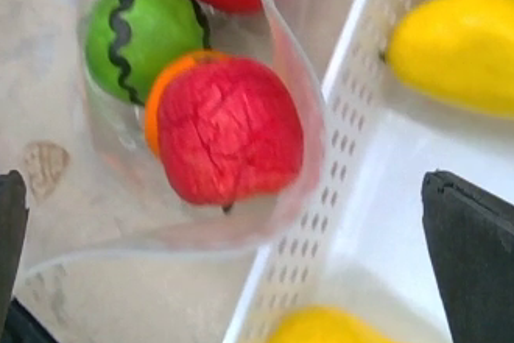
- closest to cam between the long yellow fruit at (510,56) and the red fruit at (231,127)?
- I'd say the red fruit.
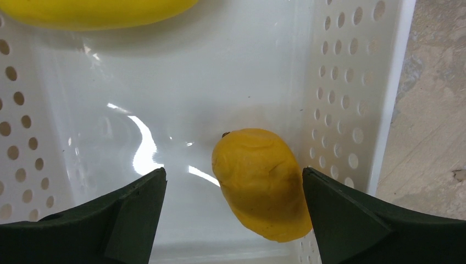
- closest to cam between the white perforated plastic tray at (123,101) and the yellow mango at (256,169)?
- I'd say the yellow mango.
